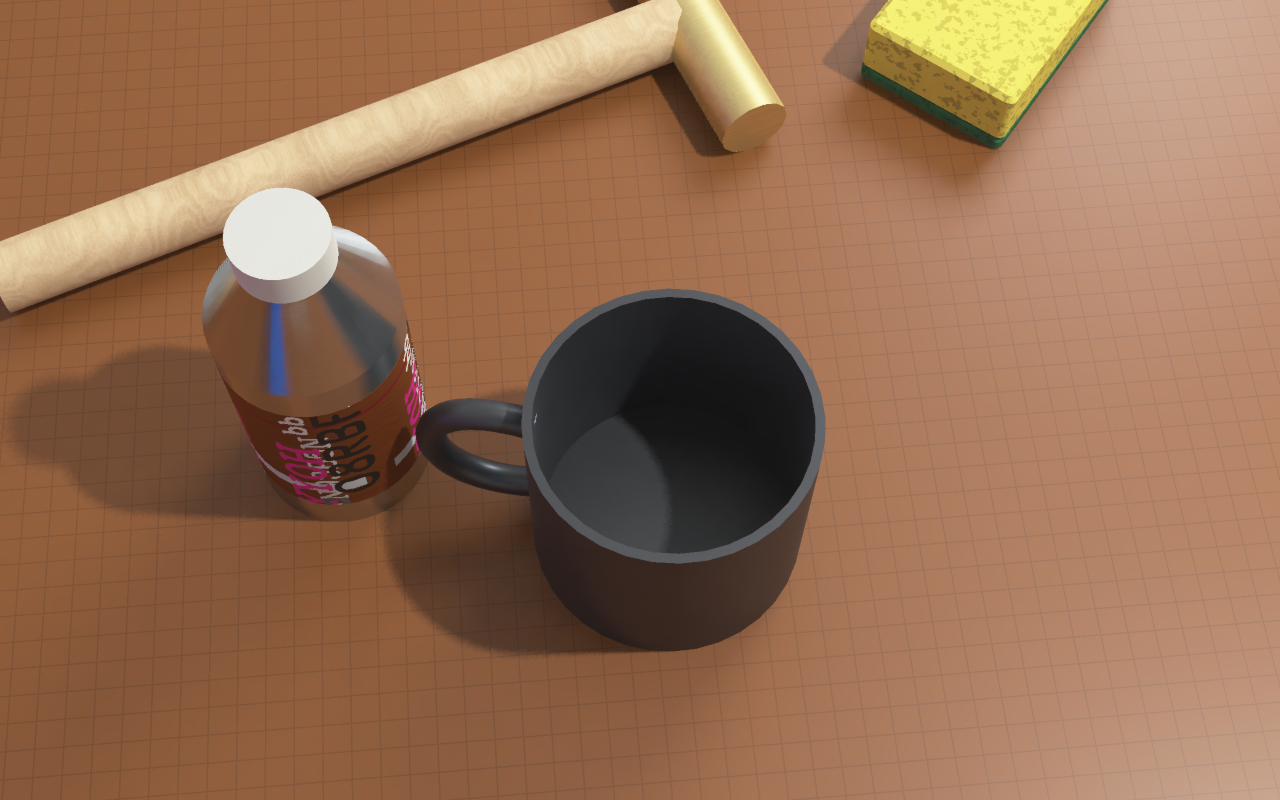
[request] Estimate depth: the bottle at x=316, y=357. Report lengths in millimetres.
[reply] 507
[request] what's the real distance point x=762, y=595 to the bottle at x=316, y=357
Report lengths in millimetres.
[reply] 162
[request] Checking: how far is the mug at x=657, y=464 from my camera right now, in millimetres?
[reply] 605
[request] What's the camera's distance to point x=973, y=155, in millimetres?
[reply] 667
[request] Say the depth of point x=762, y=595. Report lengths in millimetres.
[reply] 563
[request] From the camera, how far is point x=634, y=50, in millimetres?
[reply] 661
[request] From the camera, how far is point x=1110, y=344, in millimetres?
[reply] 632
